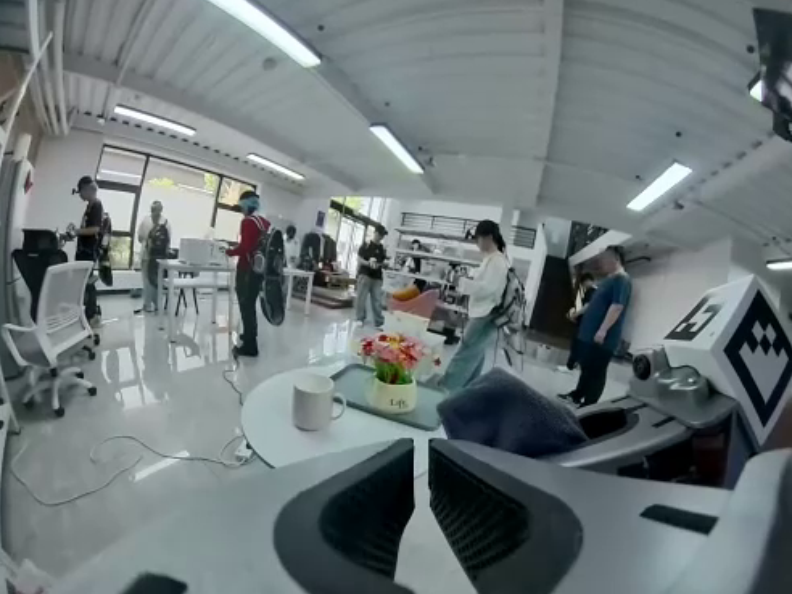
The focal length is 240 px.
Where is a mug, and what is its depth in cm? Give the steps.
Pixel: (313, 390)
Edge pixels: (319, 375), (319, 429)
Size in pixels = 429 - 375 = 54 px
Real size ≈ 10.8 cm
Depth = focal length × real size / size in pixels = 240 × 10.8 / 54 = 48.0 cm
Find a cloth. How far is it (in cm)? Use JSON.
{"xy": [499, 411], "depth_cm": 14.3}
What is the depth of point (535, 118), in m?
1.764
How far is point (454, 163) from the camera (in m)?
3.057
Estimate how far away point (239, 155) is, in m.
3.239
